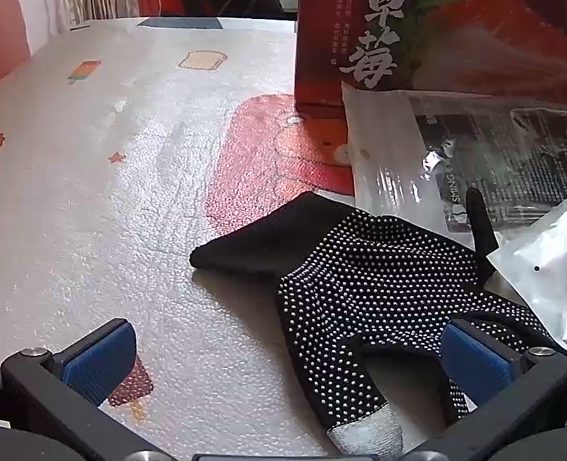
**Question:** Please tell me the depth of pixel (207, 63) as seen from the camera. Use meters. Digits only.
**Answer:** 0.426

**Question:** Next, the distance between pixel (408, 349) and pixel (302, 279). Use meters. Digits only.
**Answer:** 0.056

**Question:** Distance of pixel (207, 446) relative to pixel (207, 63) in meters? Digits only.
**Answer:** 0.352

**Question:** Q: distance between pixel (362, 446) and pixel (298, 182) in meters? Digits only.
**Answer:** 0.172

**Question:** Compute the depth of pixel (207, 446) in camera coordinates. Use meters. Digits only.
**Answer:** 0.175

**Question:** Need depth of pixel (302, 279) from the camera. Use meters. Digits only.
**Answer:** 0.210

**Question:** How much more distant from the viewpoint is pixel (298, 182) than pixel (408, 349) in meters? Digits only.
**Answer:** 0.100

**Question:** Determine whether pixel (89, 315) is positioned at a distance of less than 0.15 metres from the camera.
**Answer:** No.

